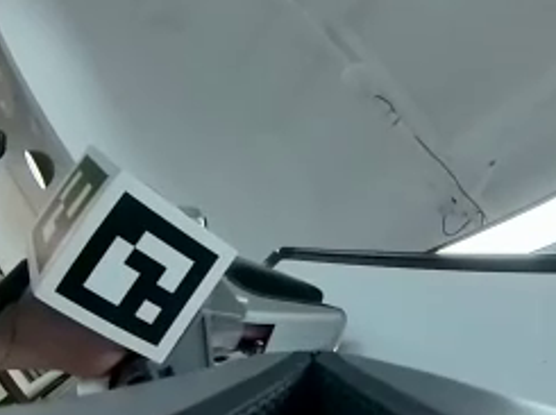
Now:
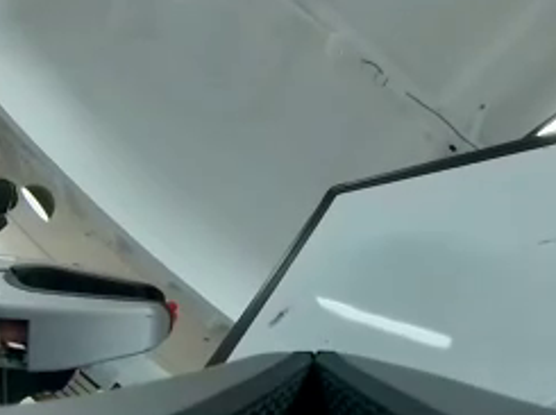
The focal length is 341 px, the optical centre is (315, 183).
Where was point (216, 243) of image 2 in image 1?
hidden
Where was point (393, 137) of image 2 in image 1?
[397, 177]
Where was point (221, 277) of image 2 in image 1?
hidden
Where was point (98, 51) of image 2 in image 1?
[124, 34]
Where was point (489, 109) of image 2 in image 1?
[498, 168]
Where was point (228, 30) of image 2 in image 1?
[253, 39]
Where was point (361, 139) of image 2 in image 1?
[365, 173]
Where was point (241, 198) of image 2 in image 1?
[235, 208]
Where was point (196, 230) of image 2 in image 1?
hidden
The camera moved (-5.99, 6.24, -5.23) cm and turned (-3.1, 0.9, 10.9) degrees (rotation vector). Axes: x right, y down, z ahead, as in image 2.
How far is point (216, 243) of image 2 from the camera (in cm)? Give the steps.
In image 1: hidden, so can't triangulate
Estimated depth ≈ 289.2 cm
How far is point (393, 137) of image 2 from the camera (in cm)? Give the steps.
In image 1: (397, 177)
Lens distortion: small
Without the rotation = (397, 177) rotated by (3.1, -0.9, -10.9) degrees = (387, 144)
Parallax in y = 144 - 137 = 7 px, too small to triangulate
Estimated depth ≈ 271.5 cm
